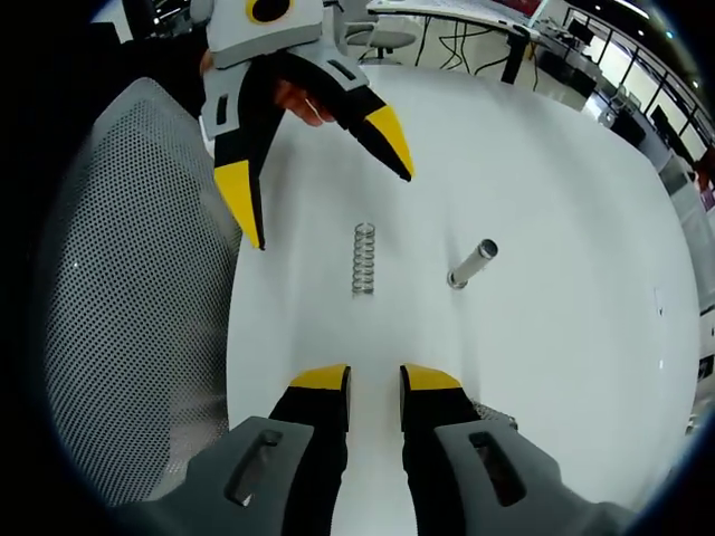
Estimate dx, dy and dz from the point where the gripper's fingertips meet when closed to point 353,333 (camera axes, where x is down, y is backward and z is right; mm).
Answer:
(-13, -35, -13)

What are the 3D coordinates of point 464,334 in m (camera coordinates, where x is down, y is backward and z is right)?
(0.051, -0.157, 0.071)

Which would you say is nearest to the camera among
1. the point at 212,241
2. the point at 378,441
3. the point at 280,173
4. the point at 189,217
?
the point at 378,441

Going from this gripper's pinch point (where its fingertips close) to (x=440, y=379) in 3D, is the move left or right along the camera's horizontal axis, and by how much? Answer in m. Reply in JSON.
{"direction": "right", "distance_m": 0.026}

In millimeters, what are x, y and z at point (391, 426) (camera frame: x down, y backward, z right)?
(112, -135, 17)

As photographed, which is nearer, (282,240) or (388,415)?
(388,415)

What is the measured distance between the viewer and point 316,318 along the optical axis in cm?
16.5

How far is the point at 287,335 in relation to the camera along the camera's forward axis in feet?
0.527

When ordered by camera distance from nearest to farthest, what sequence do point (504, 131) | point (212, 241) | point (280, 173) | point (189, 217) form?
point (189, 217), point (212, 241), point (280, 173), point (504, 131)

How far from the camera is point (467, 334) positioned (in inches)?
6.18

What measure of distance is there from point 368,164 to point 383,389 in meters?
0.198

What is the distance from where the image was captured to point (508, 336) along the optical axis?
0.154 m

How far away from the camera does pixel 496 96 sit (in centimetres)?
28.9

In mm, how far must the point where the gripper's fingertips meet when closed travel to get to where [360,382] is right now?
30

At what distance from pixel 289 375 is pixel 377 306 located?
82 millimetres

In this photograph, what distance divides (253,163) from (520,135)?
0.335 m

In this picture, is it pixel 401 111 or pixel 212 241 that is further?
pixel 401 111

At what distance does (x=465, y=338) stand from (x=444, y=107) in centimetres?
29.3

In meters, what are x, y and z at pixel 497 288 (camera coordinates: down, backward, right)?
(0.020, -0.169, 0.105)

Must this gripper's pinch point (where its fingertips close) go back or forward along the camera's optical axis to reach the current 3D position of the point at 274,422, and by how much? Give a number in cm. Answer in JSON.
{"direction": "back", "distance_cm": 6.7}

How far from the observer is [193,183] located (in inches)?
6.29

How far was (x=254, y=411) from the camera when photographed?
138 millimetres

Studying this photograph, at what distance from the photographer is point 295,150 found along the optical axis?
0.764 ft

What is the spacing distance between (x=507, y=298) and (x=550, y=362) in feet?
0.239

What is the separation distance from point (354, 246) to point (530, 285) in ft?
0.507

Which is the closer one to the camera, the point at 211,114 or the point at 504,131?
the point at 211,114

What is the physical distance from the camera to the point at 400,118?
9.82 inches
